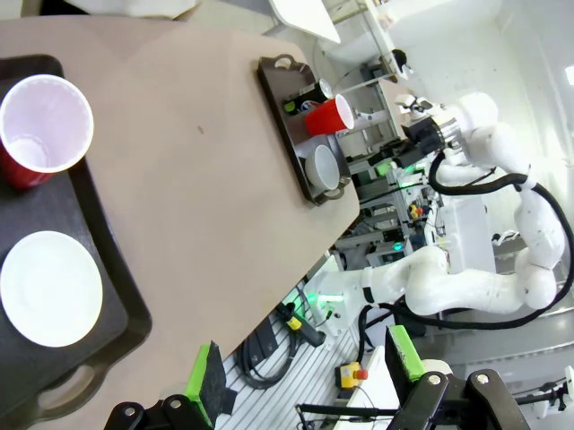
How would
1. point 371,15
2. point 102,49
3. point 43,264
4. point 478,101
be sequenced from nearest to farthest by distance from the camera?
point 43,264, point 102,49, point 478,101, point 371,15

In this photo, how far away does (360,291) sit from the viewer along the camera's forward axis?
3.376ft

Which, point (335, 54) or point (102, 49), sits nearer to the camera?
point (102, 49)

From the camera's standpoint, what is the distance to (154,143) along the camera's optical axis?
49.7 cm

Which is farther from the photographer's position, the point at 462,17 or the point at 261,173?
the point at 462,17

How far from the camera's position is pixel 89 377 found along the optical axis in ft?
1.030

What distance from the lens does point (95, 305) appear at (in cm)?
32.2

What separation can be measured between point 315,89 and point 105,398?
769 millimetres

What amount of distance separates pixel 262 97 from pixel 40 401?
796 millimetres

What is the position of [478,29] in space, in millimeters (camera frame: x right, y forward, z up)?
(2394, 2900, 2329)

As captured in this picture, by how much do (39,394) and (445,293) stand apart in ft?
3.046

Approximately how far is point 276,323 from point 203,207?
19.07 inches

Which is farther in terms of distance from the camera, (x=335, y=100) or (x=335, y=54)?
(x=335, y=54)

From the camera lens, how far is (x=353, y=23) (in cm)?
305.5

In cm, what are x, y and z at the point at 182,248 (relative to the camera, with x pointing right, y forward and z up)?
(-16.0, 51.7, -4.4)

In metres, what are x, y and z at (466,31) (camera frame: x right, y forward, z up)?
(2.253, 2.981, 2.296)

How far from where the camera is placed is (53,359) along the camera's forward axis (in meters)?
0.281

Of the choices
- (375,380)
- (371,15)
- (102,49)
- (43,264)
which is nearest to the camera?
(43,264)

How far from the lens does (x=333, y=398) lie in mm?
1108

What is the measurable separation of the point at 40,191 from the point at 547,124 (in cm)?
435.1

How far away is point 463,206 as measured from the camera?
2744 mm

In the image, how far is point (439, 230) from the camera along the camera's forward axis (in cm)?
287.5

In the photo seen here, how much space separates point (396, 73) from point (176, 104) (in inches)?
122.60
